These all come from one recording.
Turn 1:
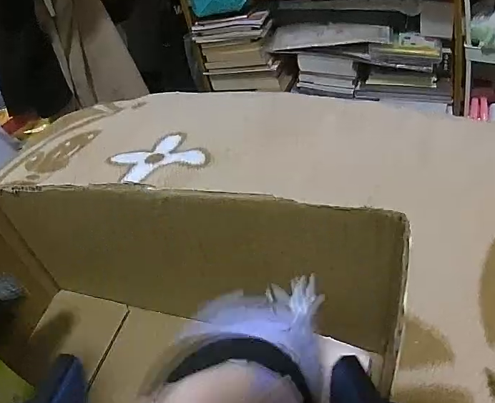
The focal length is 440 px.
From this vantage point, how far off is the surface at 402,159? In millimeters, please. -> Maybe 371 mm.
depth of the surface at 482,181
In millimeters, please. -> The camera is 331 mm from the surface at 482,181.
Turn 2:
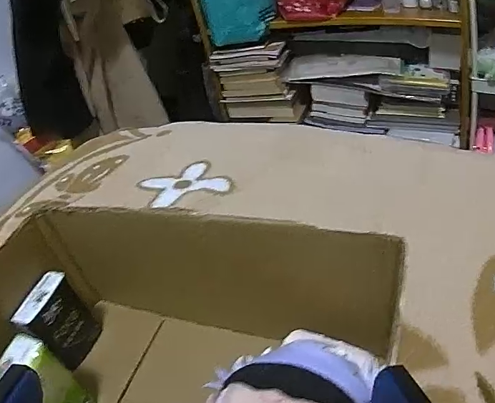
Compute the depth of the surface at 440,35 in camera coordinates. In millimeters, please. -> I'd estimate 972 mm.
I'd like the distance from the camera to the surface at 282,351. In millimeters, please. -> It's about 180 mm away.
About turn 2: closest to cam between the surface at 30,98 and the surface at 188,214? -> That's the surface at 188,214.
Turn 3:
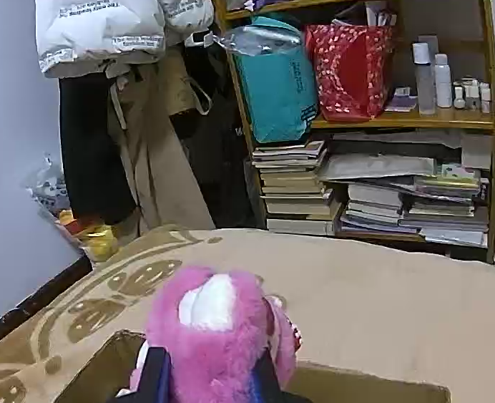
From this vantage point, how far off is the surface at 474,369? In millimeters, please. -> 345 mm from the camera.
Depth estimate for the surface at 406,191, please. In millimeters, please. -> 1130 mm, roughly.
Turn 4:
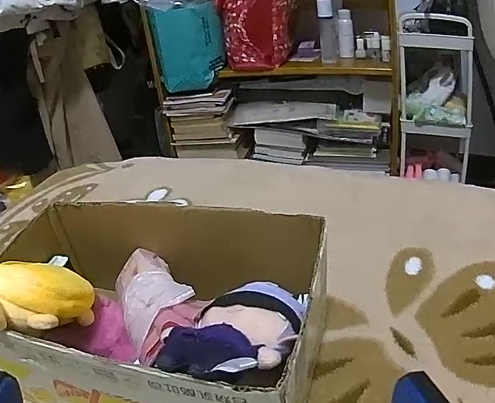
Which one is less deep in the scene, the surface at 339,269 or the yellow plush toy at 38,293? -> Looks like the yellow plush toy at 38,293.
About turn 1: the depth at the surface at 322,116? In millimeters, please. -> 455 mm.
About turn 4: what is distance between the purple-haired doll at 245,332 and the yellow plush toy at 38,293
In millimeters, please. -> Looks like 133 mm.
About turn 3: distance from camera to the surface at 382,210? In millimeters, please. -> Roughly 1167 mm from the viewpoint.
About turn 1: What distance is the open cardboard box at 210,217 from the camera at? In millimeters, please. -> The open cardboard box at 210,217 sits about 195 mm away.
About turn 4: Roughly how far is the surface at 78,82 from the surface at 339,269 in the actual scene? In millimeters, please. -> My estimate is 1051 mm.
